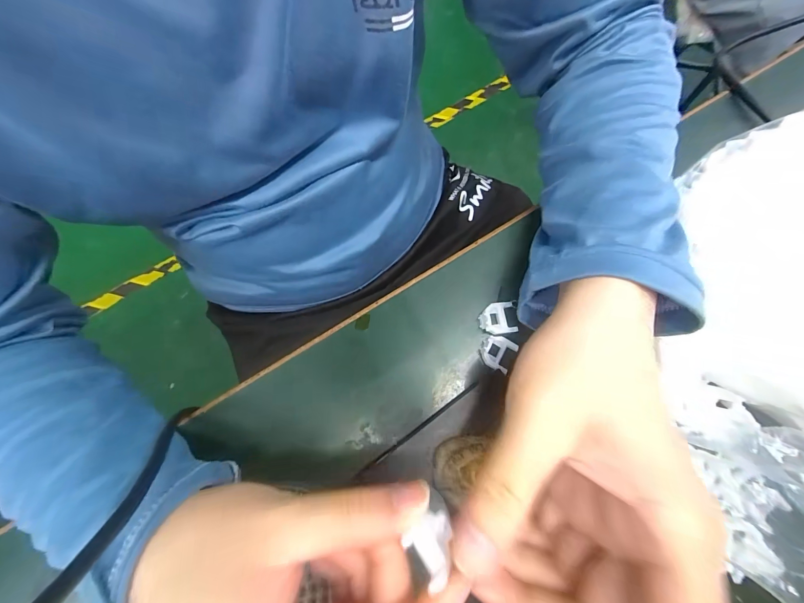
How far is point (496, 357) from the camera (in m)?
0.23
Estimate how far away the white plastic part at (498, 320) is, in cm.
24.0
